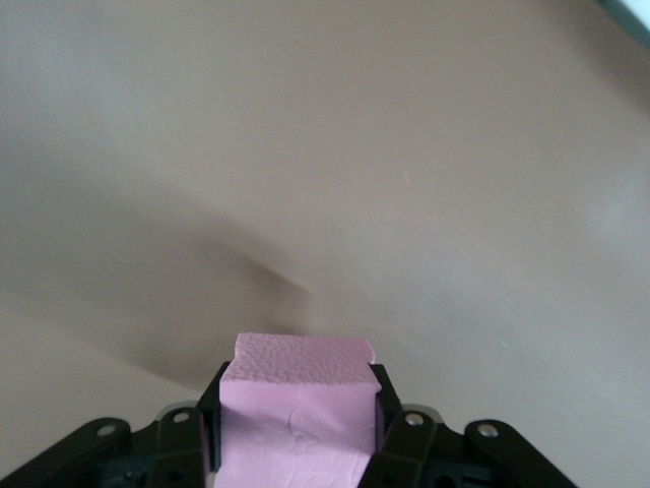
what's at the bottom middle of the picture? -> it's a pink foam-like block with a textured top.
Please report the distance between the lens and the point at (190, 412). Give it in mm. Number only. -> 119
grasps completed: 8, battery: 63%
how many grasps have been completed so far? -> 8 grasps have been completed.
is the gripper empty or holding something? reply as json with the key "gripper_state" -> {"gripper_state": "holding something"}
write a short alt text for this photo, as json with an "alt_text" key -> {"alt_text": "a black gripper holding a pink block over a plain, pale surface"}
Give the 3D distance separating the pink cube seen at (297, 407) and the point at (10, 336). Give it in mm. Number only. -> 169
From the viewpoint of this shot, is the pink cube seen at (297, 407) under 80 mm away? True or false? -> False.
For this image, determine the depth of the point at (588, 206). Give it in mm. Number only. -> 257
